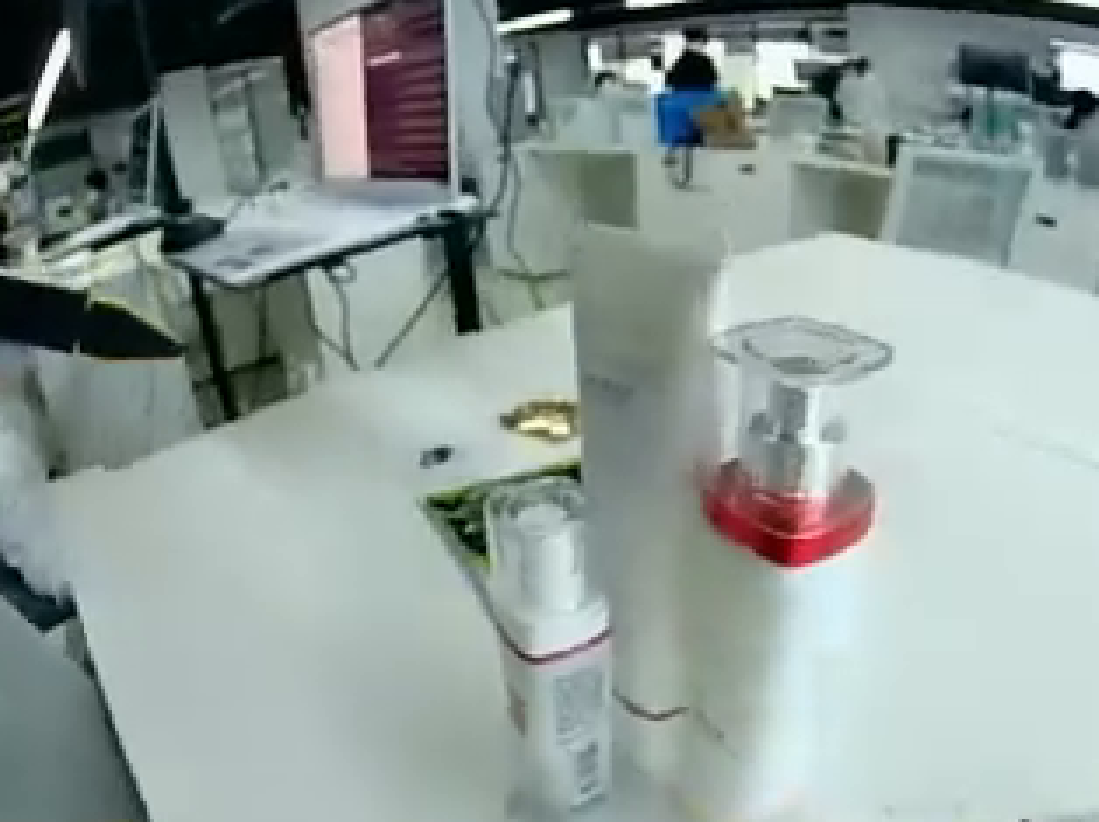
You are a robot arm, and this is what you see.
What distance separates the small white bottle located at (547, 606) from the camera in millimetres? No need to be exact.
199 mm
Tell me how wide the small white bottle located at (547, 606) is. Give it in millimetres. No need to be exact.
30 mm
